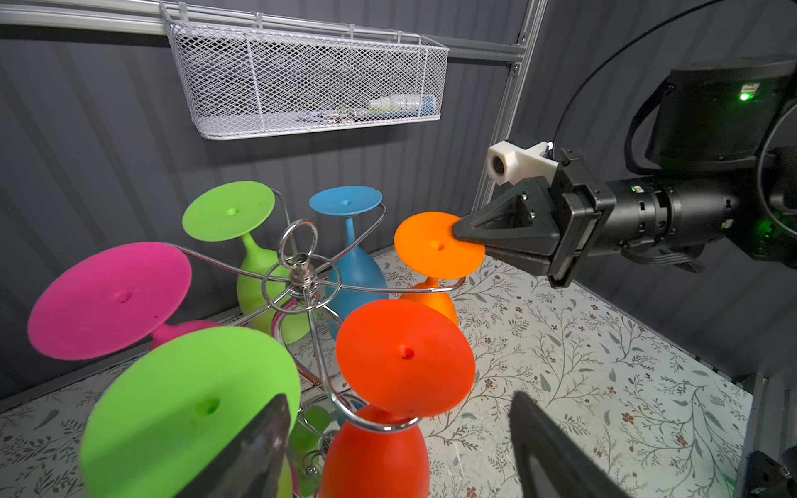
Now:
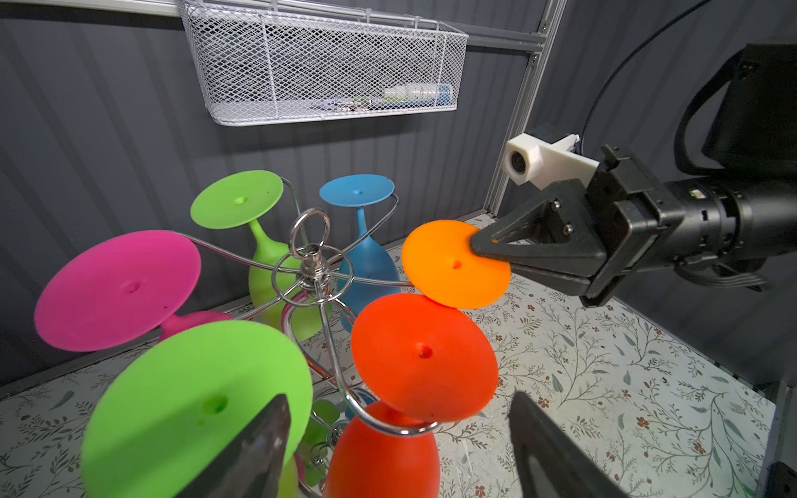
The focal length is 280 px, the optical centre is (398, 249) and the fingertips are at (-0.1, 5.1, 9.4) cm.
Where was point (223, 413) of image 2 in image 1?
[216, 414]
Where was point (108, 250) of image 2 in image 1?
[98, 263]
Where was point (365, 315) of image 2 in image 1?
[351, 319]
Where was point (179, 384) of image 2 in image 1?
[168, 390]
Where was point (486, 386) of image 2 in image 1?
[464, 382]
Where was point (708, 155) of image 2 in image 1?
[649, 158]
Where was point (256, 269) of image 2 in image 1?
[246, 279]
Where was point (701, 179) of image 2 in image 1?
[645, 177]
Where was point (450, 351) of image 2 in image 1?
[430, 352]
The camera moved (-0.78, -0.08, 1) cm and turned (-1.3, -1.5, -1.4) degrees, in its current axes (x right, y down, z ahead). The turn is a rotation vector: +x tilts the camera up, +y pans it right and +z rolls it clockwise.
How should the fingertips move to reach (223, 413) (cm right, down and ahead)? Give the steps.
Match in image 1: (216, 414)
Lens distortion: small, but non-square pixels can throw off triangulation
Estimated depth ≈ 11.2 cm
Right of the camera ≈ -7.0 cm
Down from the camera ≈ 6.2 cm
Offset = (right, down, depth) - fingertips = (-7.0, 6.2, 11.2) - (-0.1, 5.1, 9.4) = (-6.9, 1.1, 1.8) cm
Between the fingers? no
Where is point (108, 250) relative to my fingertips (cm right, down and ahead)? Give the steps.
Match in image 1: (98, 263)
Lens distortion: small
Corrected for the turn = (98, 263) rotated by (1.3, 1.5, 1.4) degrees = (113, 249)
Parallax in x = 113 - 108 = 5 px, too small to triangulate
Estimated depth ≈ 16.7 cm
Right of the camera = (x - centre x) * depth / focal length = (108 - 398) * 16.7 / 280 = -17.3 cm
Down from the camera = (y - centre y) * depth / focal length = (250 - 249) * 16.7 / 280 = 0.1 cm
Offset = (right, down, depth) - fingertips = (-17.3, 0.1, 16.7) - (-0.1, 5.1, 9.4) = (-17.2, -5.0, 7.3) cm
Between the fingers? no
